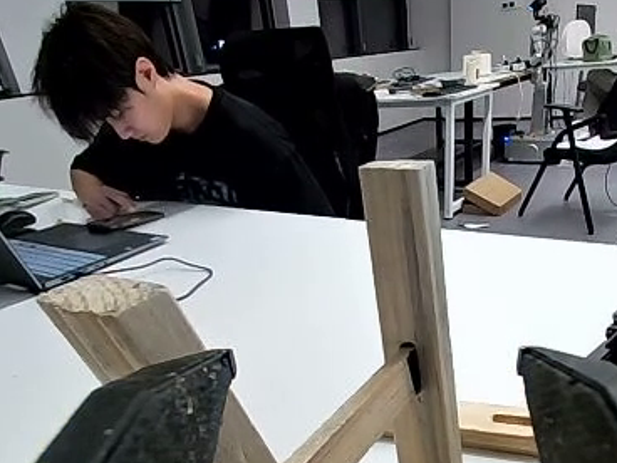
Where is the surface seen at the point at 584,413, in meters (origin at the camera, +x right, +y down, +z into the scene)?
(0.039, 0.025, 0.066)

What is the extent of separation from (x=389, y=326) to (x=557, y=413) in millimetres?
181

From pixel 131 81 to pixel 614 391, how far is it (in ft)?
3.257

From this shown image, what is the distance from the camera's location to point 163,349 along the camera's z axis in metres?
0.118

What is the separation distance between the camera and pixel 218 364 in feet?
0.315

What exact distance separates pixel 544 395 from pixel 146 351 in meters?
0.086

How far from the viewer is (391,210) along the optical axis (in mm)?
240

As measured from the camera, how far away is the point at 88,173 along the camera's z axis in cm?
114.3

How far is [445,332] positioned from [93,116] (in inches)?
34.00

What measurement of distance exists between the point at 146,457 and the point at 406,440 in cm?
23.0

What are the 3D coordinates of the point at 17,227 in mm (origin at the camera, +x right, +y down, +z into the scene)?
(-574, 0, 1092)

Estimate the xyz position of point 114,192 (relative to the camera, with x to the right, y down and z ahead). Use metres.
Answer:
(-0.384, -0.071, 1.094)

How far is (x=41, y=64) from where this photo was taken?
3.103 ft

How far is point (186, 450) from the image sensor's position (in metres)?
0.076

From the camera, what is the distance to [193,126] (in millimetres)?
1067

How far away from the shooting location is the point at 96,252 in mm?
917

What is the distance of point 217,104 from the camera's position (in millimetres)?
1070
